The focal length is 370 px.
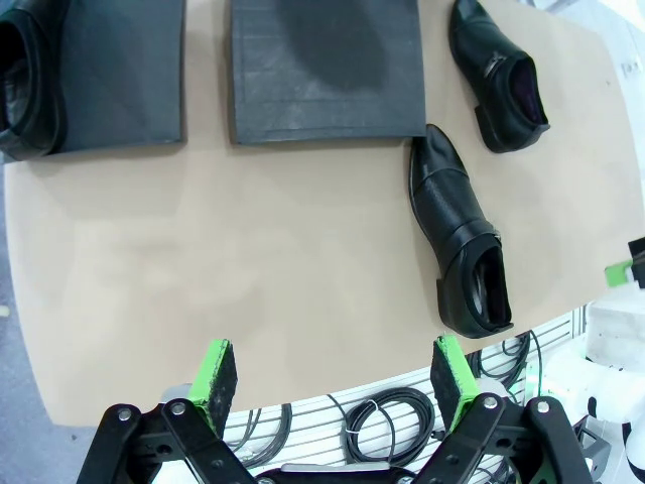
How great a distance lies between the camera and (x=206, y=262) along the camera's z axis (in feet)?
1.296

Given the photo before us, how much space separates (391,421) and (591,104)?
0.751 metres

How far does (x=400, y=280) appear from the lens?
0.452m

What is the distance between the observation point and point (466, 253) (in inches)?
15.14

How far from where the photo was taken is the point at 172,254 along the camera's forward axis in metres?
0.386

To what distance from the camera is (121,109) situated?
0.305 metres

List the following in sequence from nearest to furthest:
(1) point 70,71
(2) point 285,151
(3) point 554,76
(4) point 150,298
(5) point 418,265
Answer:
1. (1) point 70,71
2. (4) point 150,298
3. (2) point 285,151
4. (5) point 418,265
5. (3) point 554,76

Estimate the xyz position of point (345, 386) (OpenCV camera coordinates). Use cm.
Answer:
(2.9, 17.8, 43.4)

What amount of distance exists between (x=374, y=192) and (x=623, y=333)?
1.847 metres

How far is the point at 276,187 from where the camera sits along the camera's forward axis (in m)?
0.415

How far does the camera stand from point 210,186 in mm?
396

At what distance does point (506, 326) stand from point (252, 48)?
1.358ft

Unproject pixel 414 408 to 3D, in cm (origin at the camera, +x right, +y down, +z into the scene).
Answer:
(17.2, 30.5, 61.5)

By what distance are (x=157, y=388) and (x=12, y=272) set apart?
23.7cm

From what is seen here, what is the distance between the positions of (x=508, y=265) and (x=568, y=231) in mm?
166

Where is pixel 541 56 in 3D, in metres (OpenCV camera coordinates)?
(0.413, -0.352, 0.531)

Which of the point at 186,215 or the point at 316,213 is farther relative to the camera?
the point at 316,213

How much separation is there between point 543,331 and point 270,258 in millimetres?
643

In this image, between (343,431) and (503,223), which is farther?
(343,431)

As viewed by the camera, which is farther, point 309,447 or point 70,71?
point 309,447

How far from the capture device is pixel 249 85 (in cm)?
33.5

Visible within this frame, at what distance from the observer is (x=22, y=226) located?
337mm

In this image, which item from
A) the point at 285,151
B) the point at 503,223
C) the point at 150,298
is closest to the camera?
the point at 150,298
